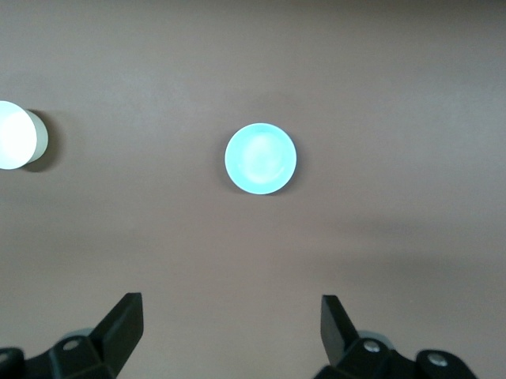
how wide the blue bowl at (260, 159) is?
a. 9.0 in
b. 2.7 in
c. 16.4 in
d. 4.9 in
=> d. 4.9 in
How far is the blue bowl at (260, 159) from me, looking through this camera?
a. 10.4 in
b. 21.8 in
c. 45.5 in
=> b. 21.8 in
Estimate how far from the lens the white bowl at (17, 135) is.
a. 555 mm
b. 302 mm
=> a. 555 mm
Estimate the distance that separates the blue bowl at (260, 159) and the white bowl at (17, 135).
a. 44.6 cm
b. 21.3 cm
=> a. 44.6 cm
